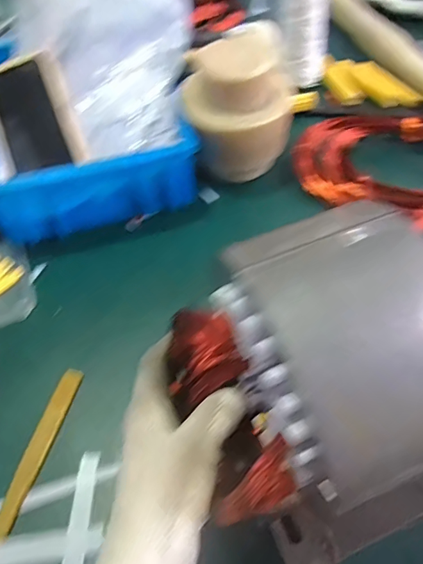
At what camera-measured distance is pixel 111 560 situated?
23.7cm

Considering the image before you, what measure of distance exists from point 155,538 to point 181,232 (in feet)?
1.043

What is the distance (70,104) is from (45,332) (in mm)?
227

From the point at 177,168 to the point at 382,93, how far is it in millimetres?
317

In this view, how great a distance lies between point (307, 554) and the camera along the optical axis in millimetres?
290

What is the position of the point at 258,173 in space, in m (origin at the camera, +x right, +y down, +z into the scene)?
(0.052, -0.121, 0.511)

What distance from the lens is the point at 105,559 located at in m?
0.239

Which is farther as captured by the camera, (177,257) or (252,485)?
(177,257)

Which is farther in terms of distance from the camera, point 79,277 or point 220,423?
point 79,277

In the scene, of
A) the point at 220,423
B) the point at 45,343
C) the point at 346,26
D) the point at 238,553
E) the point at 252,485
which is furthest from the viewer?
the point at 346,26

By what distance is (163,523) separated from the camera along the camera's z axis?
0.240m

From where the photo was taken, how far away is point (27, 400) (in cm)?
40.3

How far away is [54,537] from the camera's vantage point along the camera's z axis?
33.1 centimetres

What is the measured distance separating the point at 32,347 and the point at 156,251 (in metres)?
0.151

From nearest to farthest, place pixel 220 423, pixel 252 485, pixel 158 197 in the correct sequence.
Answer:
pixel 252 485 → pixel 220 423 → pixel 158 197

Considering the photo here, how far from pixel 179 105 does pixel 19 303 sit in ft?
0.803

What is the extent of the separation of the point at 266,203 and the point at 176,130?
13.4cm

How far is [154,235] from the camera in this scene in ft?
1.610

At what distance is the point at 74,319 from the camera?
450mm

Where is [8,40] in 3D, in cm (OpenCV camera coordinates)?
(-23.6, -28.2, 54.2)

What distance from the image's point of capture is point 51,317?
0.441 meters

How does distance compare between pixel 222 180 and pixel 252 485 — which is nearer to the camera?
pixel 252 485

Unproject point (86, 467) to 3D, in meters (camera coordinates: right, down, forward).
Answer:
(-0.093, 0.137, 0.354)
